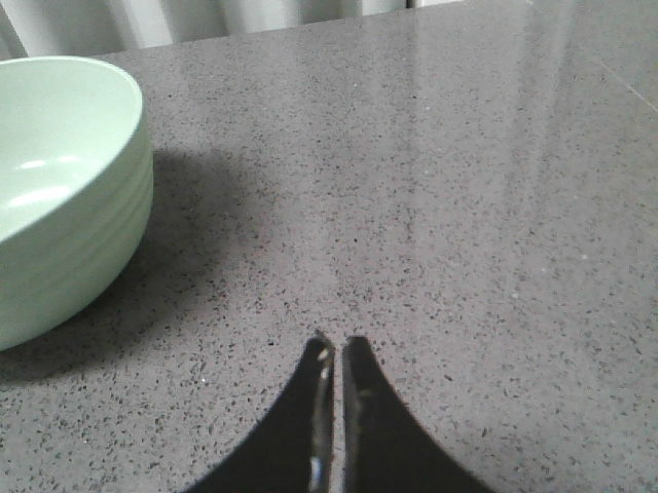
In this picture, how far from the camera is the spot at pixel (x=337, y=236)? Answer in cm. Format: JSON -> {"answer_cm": 30.8}
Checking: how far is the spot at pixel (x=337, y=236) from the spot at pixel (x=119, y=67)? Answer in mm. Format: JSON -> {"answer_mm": 354}
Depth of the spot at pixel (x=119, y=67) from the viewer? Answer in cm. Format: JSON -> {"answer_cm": 52.2}
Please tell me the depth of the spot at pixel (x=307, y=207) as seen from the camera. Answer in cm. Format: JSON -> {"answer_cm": 33.1}
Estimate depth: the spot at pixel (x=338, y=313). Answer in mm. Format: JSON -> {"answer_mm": 265}
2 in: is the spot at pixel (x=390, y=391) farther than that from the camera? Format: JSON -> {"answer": true}
